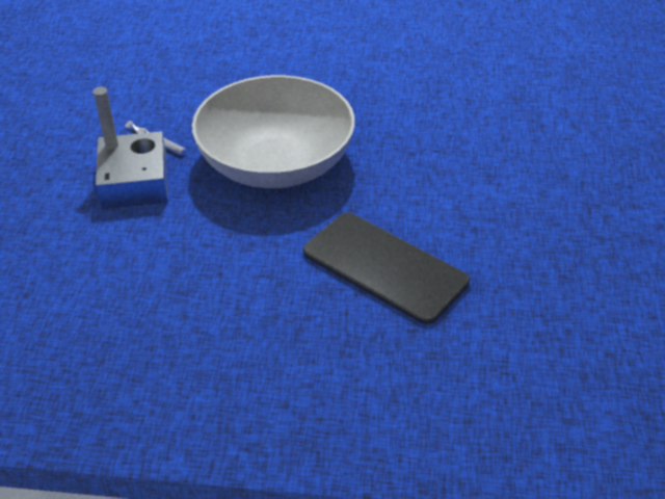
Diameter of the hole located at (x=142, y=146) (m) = 0.026
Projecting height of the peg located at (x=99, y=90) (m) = 0.067
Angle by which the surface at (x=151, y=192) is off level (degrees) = 90
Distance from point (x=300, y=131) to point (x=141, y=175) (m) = 0.187
